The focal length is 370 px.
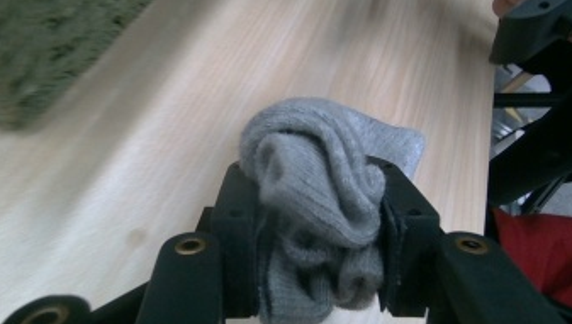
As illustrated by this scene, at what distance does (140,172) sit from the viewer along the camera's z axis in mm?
133

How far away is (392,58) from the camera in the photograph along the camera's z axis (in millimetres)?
219

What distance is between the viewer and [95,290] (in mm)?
113

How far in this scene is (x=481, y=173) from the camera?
0.213 m

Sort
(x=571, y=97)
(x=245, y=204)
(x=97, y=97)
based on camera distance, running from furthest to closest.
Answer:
1. (x=571, y=97)
2. (x=97, y=97)
3. (x=245, y=204)

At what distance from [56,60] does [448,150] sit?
0.191m

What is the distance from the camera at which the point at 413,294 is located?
7.9 cm

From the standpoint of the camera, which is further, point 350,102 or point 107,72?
point 350,102

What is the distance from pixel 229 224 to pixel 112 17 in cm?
10.6

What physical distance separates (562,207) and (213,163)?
1455 millimetres

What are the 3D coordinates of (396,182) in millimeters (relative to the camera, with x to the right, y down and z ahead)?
(27, 5, 90)

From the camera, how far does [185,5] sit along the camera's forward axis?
0.558ft

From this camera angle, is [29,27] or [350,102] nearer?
[29,27]

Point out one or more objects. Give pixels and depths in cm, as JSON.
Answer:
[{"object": "bunched grey sock", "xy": [314, 189], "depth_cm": 8.0}]

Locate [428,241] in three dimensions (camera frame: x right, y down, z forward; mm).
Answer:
(29, 16, 75)

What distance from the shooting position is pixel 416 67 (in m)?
0.226

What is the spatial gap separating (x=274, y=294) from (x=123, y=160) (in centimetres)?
8.1

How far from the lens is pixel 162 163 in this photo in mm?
138
